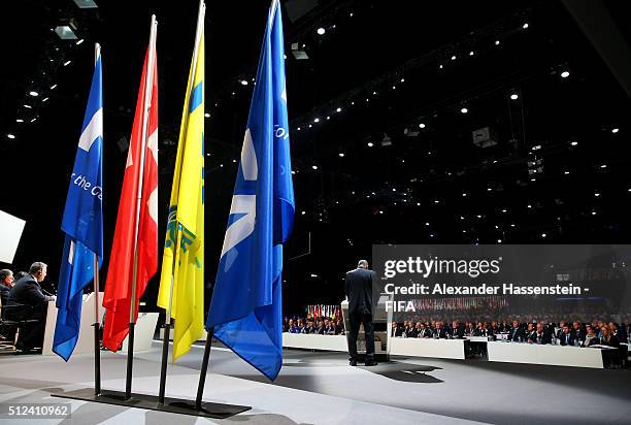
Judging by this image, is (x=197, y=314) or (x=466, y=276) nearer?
(x=197, y=314)

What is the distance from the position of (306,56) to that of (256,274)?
5319 mm

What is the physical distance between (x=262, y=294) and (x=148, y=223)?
1.24 metres

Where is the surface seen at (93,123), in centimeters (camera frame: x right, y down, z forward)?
(-174, -70, 365)

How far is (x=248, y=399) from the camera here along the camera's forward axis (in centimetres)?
333

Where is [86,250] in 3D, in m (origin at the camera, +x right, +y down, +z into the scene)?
(-1.77, 0.29, 3.58)

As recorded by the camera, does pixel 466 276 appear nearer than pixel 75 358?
No

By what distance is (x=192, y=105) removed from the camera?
3.27 meters

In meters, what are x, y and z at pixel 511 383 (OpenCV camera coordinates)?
(1.95, 1.69, 4.61)

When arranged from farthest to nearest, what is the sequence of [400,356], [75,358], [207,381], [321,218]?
[321,218]
[400,356]
[75,358]
[207,381]

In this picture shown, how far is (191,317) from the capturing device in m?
2.96

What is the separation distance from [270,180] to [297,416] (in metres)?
1.43

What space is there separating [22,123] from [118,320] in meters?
7.44

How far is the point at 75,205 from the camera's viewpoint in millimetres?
3428

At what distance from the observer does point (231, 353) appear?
26.2 ft

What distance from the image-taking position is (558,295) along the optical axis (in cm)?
984

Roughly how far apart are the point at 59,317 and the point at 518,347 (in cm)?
599

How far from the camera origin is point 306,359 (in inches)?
286

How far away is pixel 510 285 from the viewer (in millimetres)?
9828

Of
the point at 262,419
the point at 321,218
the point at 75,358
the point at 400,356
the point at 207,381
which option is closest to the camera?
the point at 262,419

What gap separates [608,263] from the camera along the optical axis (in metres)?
11.0

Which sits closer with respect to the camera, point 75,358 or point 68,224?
point 68,224

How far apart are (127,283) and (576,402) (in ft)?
11.5
